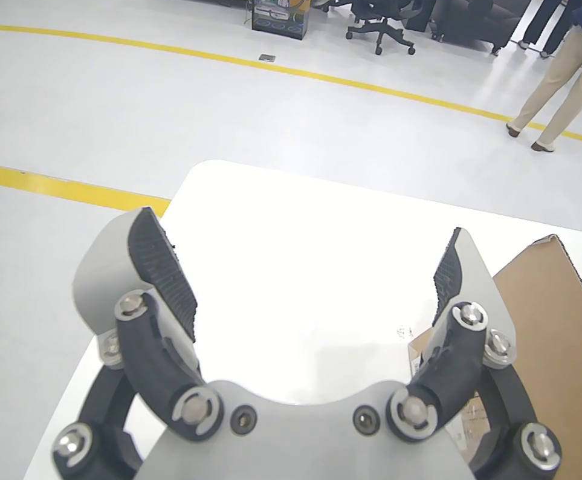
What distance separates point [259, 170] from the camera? 22.8 in, roughly.
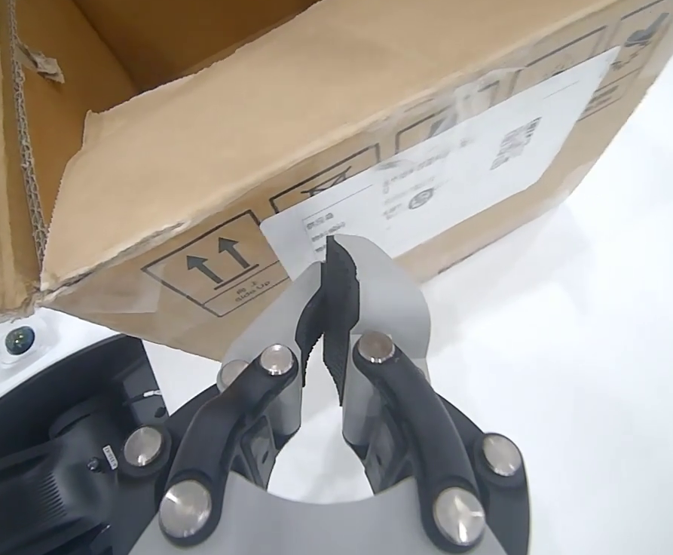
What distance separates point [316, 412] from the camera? 8.4 in, roughly.
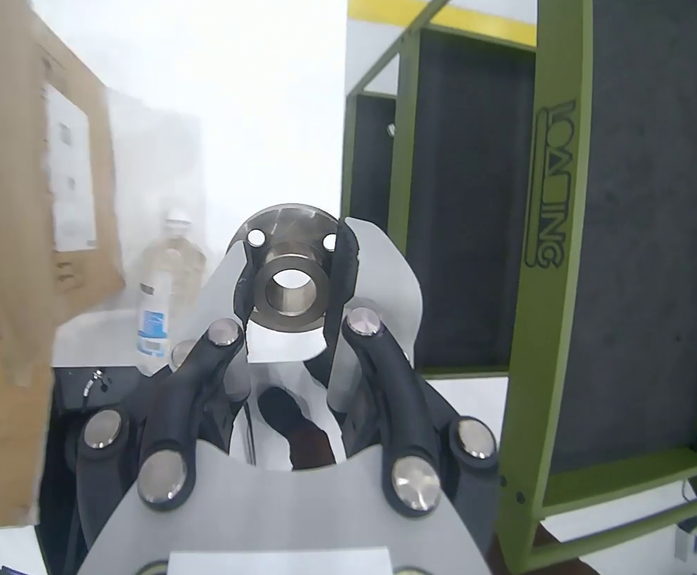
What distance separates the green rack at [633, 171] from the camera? 14.7 in, roughly.
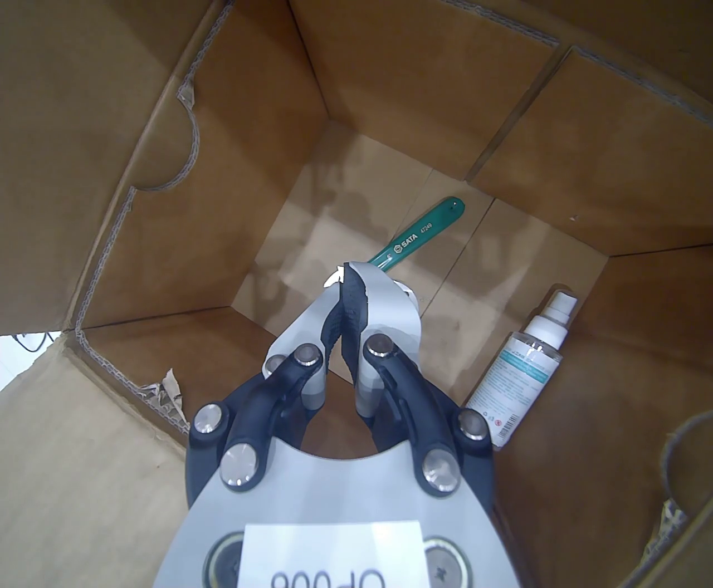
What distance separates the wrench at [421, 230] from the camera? 9.5 in, roughly.
